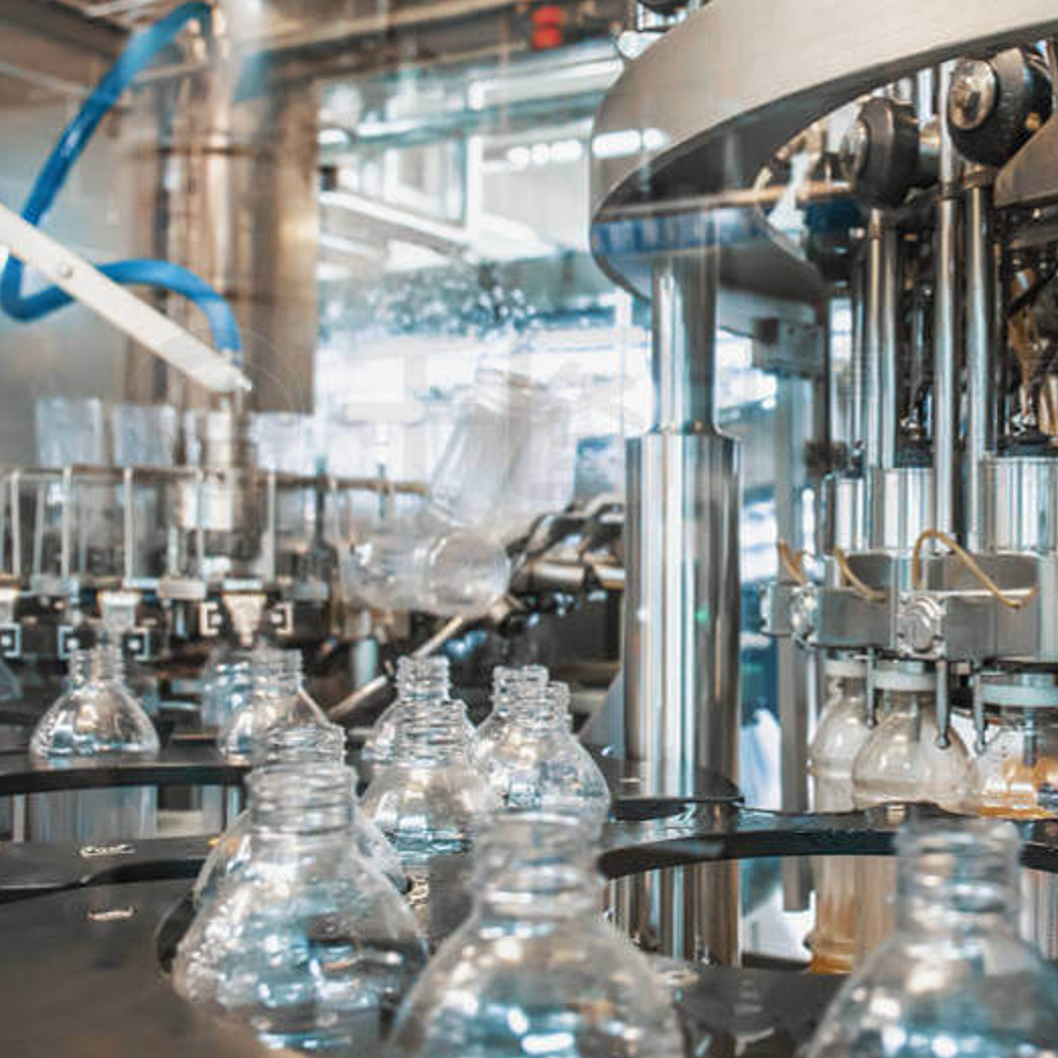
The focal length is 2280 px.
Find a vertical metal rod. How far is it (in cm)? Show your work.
Position in the image: (945, 331)
Edges: (945, 65), (945, 530)
Span in the image = 530 - 65 = 465 px
True span ~ 31.5 cm
Depth = focal length * true span / span in the image = 2280 * 31.5 / 465 = 154.5 cm
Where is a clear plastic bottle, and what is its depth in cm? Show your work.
Position in the image: (838, 799)
Edges: (829, 969), (842, 655)
Span in the image = sqrt((842 - 829)**2 + (969 - 655)**2) = 314 px
True span ~ 22.9 cm
Depth = focal length * true span / span in the image = 2280 * 22.9 / 314 = 166.3 cm
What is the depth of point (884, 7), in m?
1.267
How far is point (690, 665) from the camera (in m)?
1.784
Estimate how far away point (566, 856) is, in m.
0.918
